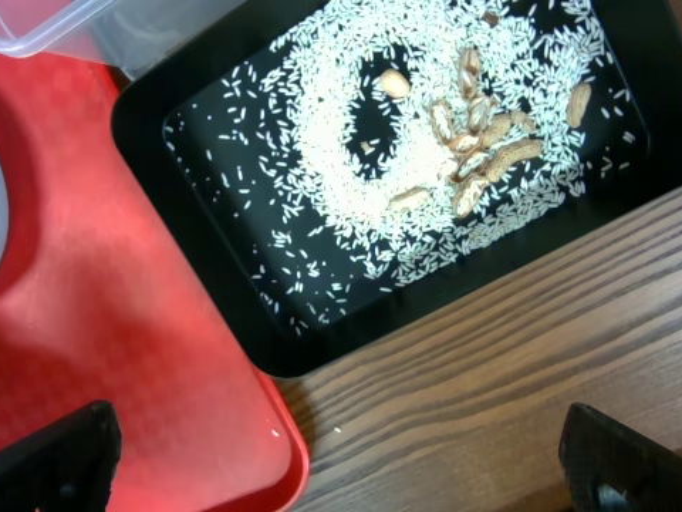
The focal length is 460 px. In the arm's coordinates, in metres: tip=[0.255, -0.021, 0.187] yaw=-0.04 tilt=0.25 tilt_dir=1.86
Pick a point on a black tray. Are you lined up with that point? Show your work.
Black tray: at (661, 78)
Where the gripper would land: (368, 252)
Gap right in the image ≈ 0.148 m
Gap up in the image ≈ 0.096 m
Image right, in the arm's axes = (cos(yaw), sin(yaw)) = (cos(-0.04), sin(-0.04)) = (0.999, -0.040)
Image up, in the arm's axes = (-sin(yaw), cos(yaw)) = (0.040, 0.999)
Move = gap right × image right + gap up × image up = 0.148 × (0.999, -0.040) + 0.096 × (0.040, 0.999) = (0.152, 0.090) m
New position = tip + move = (0.255, -0.021) + (0.152, 0.090) = (0.407, 0.069) m
Distance to move = √(0.152² + 0.090²) = 0.177 m
Lined up (within 0.02 m)? 0.177 ≥ 0.02, so no
